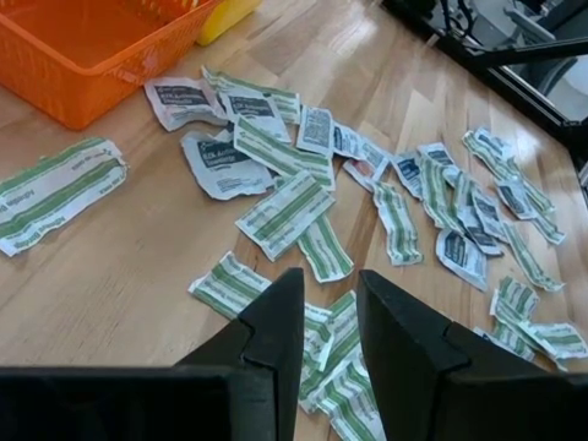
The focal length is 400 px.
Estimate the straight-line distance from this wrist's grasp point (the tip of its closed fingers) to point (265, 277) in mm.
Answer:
136

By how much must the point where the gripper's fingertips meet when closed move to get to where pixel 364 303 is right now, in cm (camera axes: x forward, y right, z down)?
(-1.8, 0.6, -0.1)

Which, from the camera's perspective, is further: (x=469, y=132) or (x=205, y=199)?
(x=469, y=132)

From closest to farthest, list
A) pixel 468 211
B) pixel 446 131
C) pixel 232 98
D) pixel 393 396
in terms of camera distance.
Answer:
pixel 393 396 < pixel 232 98 < pixel 468 211 < pixel 446 131

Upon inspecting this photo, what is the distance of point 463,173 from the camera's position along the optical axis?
43.6cm

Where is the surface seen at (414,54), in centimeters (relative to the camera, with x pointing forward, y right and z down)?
(60.0, 18.2, -25.1)

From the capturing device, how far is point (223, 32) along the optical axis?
1.216ft

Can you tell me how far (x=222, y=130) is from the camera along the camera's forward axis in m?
0.295

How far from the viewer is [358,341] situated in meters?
0.241

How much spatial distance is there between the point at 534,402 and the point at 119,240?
0.683ft

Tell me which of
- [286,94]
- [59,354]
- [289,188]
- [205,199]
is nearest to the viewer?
[59,354]

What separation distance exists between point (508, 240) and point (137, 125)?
36.6 cm

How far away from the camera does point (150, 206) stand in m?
0.231

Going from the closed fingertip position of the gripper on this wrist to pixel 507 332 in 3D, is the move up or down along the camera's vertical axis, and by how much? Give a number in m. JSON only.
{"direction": "down", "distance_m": 0.070}

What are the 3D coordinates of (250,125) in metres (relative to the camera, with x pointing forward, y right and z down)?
(0.308, -0.034, -0.074)

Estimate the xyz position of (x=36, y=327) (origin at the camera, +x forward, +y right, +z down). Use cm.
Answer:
(17.0, -11.2, 4.7)

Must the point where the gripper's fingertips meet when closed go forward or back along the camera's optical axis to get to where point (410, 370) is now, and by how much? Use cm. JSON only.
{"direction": "back", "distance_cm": 4.2}

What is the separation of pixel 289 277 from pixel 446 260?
0.888 ft

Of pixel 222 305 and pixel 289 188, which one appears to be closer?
pixel 222 305

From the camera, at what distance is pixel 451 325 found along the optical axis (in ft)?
0.237

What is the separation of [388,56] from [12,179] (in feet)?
1.573

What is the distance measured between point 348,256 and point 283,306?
21.0 centimetres

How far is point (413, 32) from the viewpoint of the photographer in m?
0.657

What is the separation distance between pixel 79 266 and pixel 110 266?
1.4 centimetres

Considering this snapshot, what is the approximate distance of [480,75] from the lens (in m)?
0.679

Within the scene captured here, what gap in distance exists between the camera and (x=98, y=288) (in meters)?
0.192
